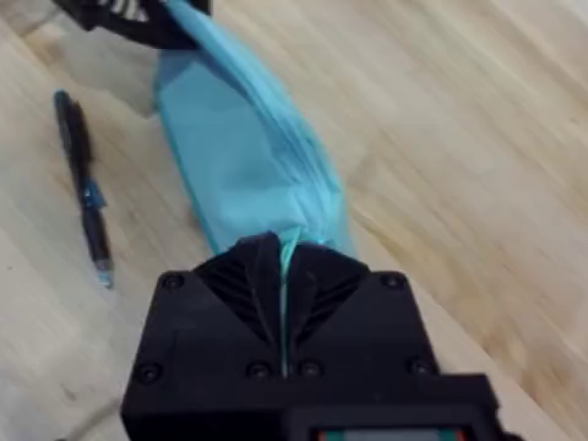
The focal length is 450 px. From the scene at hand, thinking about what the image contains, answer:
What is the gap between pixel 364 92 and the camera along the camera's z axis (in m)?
0.349

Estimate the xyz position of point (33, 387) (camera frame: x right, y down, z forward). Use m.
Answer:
(-0.157, 0.101, 0.266)

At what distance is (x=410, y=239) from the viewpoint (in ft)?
1.055

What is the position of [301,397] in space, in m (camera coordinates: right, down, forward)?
(0.002, 0.040, 0.101)

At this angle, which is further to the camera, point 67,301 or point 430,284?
point 430,284

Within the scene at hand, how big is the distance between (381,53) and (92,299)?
0.929ft

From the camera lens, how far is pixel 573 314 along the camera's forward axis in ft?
1.056

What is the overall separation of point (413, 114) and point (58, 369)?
304 mm

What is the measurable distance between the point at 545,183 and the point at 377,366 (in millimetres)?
298

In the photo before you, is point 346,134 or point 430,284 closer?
point 430,284

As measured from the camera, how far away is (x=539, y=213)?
1.115 ft

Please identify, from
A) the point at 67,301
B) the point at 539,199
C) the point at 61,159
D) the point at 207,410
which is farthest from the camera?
the point at 539,199

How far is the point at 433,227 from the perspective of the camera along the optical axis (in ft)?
1.070

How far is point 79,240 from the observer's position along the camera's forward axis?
0.292 metres

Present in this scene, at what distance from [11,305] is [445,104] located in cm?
33.9

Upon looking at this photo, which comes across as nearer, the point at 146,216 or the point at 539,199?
the point at 146,216

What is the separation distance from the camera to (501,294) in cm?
31.9

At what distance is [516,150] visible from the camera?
1.155 ft

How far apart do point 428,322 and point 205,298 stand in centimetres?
20.9

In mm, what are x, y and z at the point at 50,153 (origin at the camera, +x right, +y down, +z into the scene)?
(-169, -46, 305)

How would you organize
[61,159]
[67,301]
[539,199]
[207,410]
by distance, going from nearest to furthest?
[207,410] < [67,301] < [61,159] < [539,199]

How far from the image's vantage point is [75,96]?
1.044 feet

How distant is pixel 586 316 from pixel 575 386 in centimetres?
4.9
